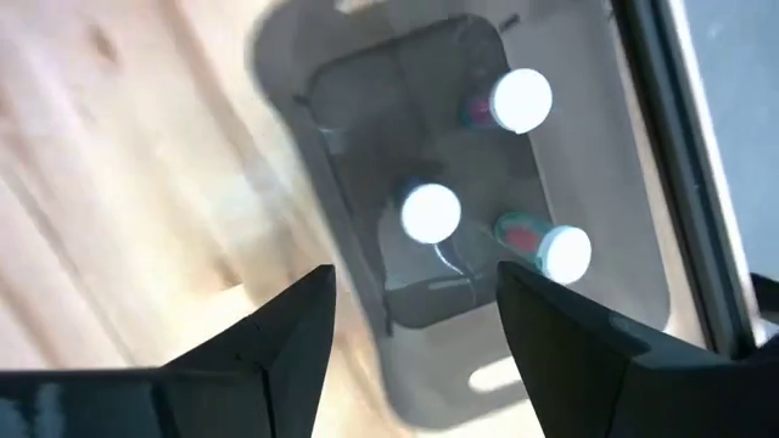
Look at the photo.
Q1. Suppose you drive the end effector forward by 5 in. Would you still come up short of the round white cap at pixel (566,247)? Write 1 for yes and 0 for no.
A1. 0

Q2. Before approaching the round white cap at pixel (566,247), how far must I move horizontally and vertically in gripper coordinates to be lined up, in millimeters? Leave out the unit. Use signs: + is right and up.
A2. [+73, -23]

